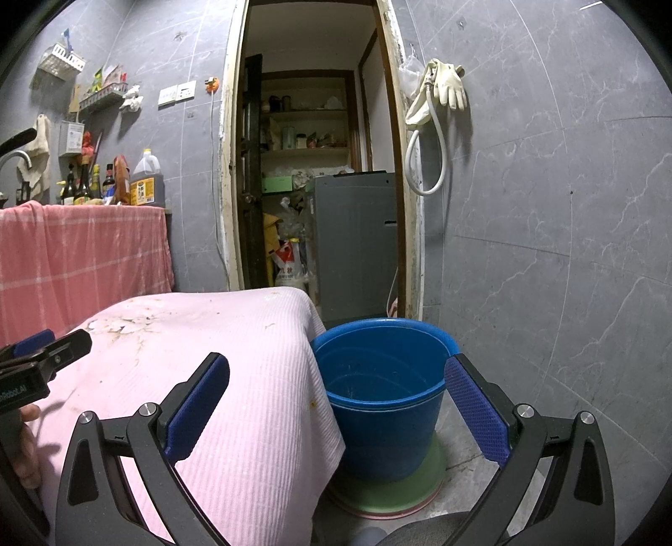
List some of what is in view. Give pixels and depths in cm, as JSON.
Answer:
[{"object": "blue bucket", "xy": [382, 420], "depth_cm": 30.2}, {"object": "green disc", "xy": [391, 487], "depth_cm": 37.6}]

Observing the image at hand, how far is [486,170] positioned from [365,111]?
1581mm

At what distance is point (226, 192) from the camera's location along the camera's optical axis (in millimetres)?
854

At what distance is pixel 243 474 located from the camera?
13.5 cm

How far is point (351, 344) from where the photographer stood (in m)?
0.54

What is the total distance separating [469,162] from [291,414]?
89.5 centimetres

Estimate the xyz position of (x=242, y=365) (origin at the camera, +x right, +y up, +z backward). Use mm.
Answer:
(-90, -85, -235)

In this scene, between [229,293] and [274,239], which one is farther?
[274,239]

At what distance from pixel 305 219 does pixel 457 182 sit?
104.5 cm

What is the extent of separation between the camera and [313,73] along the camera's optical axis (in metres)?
1.82

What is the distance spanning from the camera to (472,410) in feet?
0.25

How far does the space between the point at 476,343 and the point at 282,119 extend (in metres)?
2.24

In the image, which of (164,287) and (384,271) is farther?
(384,271)

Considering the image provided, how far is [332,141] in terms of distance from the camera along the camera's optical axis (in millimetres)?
2044

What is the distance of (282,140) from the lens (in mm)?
1995

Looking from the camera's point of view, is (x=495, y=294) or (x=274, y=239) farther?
(x=274, y=239)

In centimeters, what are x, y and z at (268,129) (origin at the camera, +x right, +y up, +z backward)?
(-56.2, 130.5, -191.8)

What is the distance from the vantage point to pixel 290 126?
77.82 inches
